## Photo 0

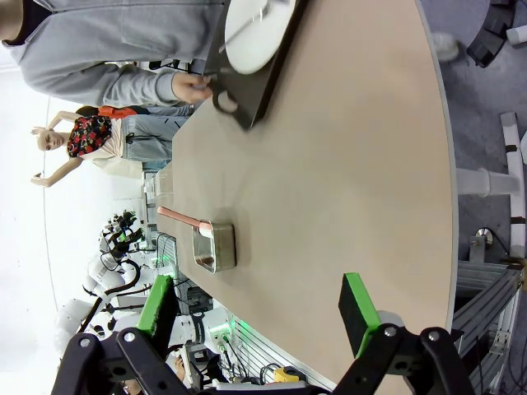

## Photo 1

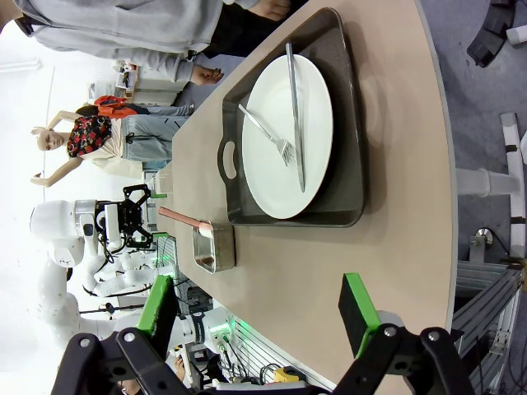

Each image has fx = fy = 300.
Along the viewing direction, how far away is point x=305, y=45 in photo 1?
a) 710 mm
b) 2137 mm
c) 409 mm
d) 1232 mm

c

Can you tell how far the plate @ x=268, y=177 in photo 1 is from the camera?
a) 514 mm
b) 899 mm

a

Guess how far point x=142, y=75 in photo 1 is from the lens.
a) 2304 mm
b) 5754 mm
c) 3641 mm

c

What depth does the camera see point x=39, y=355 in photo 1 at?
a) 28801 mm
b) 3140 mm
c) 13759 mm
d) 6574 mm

b

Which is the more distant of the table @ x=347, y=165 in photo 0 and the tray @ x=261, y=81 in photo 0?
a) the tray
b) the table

a

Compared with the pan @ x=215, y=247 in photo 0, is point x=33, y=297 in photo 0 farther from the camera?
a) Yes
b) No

a

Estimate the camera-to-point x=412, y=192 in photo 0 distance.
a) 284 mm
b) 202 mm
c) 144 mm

a

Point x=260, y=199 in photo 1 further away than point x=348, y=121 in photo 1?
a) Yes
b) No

a

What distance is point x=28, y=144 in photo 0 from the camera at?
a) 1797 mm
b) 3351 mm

b

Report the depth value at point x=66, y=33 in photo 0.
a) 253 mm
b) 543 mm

b

